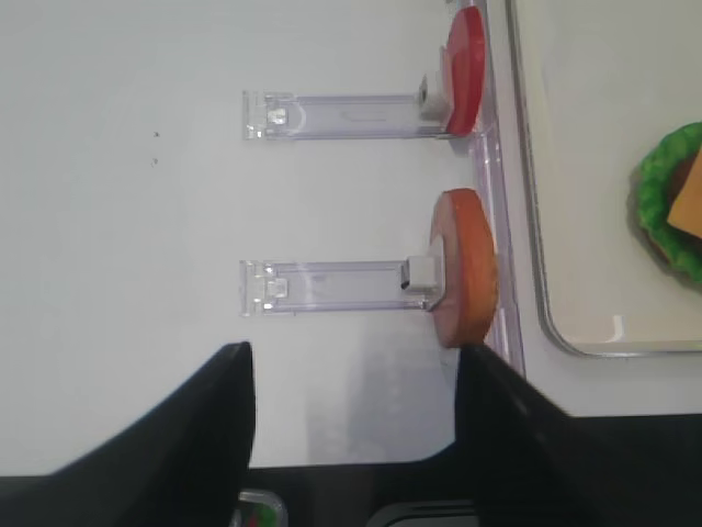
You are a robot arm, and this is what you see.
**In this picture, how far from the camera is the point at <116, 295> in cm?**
35.5 cm.

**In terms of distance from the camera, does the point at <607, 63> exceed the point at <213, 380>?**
Yes.

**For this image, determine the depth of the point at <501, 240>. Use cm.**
37.4 cm.

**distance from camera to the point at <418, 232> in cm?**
37.7 cm.

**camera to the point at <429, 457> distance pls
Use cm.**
33.6 cm.

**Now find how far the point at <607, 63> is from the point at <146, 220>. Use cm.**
36.0 cm.

